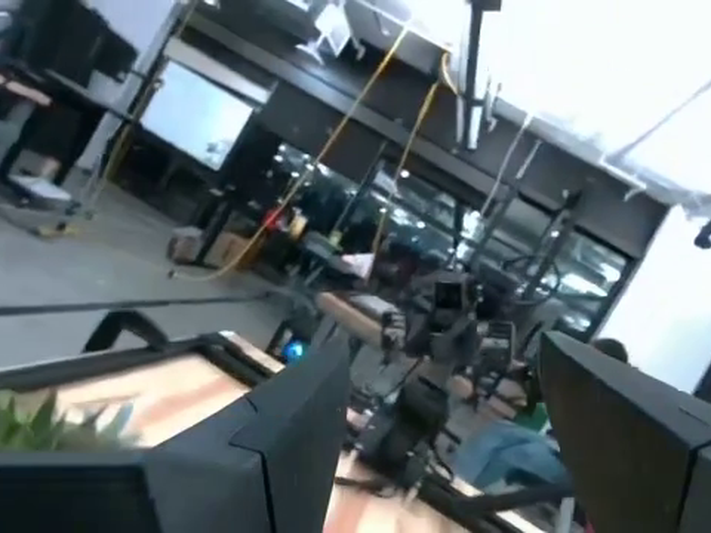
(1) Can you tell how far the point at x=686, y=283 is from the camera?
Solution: I'd say 4.03 m.
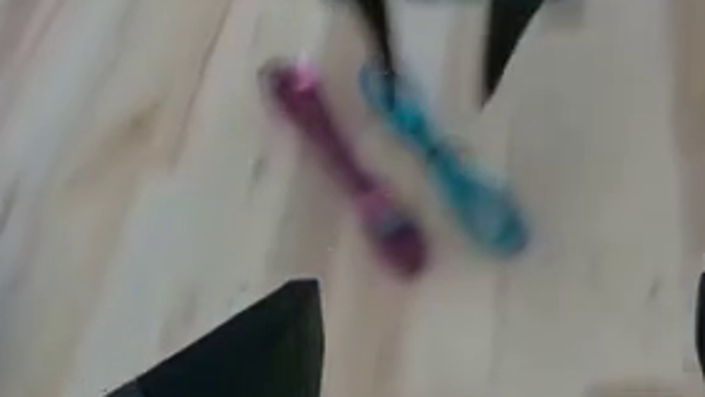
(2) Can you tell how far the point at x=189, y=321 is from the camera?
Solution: I'd say 0.45 m.
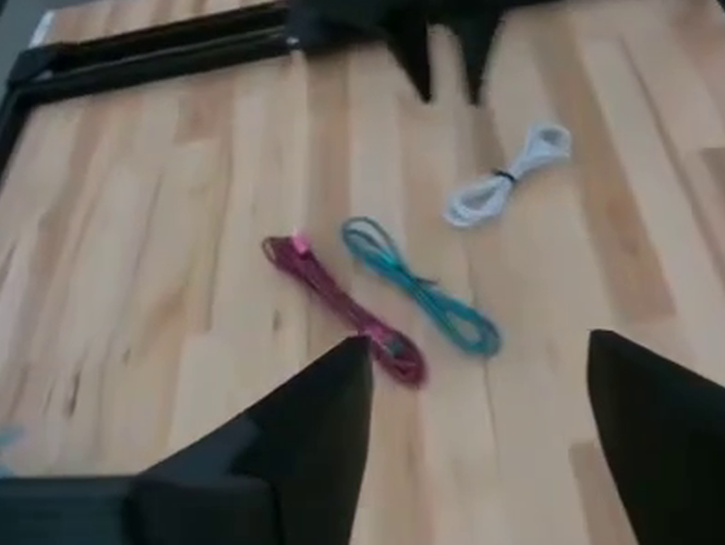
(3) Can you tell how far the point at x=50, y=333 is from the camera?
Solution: I'd say 0.51 m.
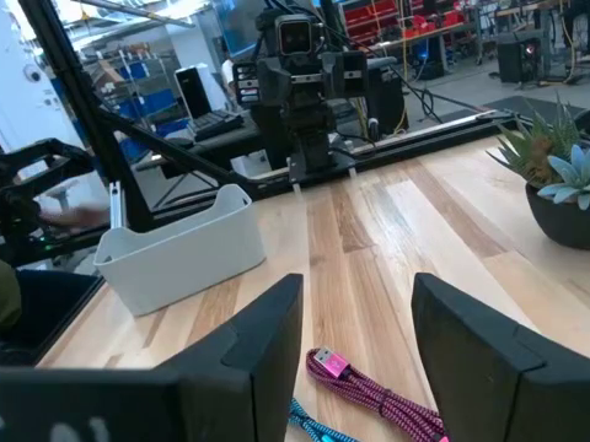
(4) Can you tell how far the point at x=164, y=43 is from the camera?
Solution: I'd say 3.92 m.
